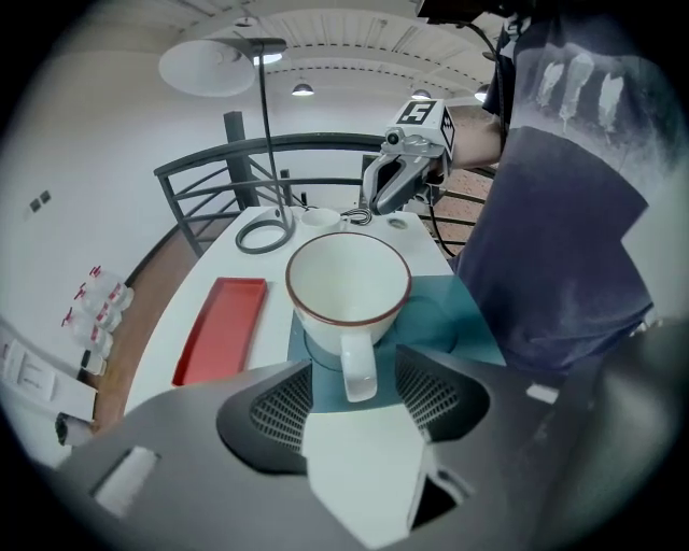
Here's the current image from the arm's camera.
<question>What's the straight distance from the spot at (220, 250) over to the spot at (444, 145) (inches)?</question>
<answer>19.4 inches</answer>
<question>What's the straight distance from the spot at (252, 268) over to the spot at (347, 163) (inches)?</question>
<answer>129.9 inches</answer>
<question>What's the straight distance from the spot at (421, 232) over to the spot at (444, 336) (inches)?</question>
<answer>14.4 inches</answer>
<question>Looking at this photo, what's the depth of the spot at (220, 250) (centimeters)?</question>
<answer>33.9 centimeters</answer>
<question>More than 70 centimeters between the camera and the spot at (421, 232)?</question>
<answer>no</answer>
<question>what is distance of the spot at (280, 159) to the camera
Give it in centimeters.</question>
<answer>278.7 centimeters</answer>
